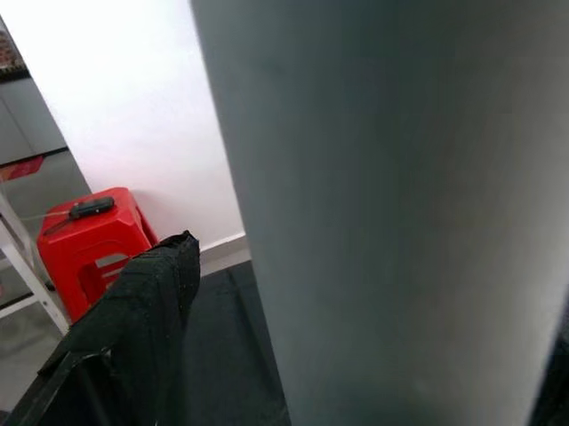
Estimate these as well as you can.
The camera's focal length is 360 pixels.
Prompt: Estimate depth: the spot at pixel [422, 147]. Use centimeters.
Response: 3.6 cm

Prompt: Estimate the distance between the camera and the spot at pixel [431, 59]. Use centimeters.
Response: 3.2 cm

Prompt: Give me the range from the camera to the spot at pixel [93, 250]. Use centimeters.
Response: 91.7 cm

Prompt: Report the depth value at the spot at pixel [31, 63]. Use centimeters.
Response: 96.1 cm

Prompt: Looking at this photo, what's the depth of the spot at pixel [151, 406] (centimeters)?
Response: 6.8 cm

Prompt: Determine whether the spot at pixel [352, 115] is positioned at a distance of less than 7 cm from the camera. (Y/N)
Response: Y

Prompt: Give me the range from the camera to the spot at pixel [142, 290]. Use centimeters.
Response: 7.1 cm

